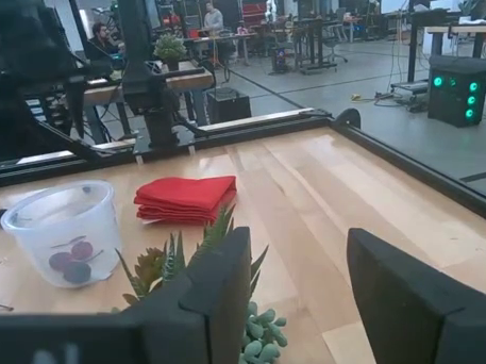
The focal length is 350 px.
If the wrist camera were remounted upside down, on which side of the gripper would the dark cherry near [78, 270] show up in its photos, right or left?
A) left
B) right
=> B
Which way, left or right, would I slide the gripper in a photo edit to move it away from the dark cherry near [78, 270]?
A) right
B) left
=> A
